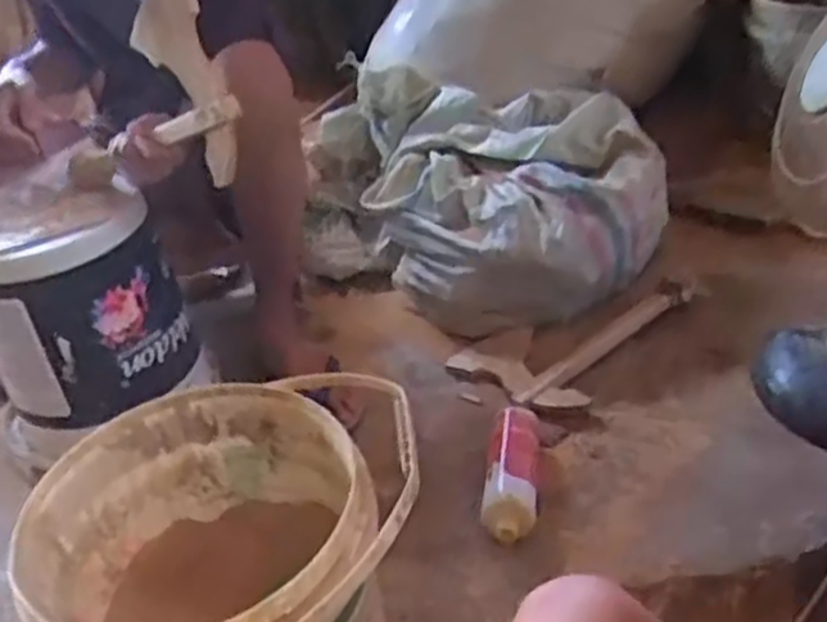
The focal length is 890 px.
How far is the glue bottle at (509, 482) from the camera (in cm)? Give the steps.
Edges: (523, 407), (504, 542)
Actual size ≈ 17.5 cm
Apparent size = √((523 - 504)² + (542 - 407)²) = 136 px
Distance = focal length × actual size / apparent size = 890 × 17.5 / 136 = 114.5 cm
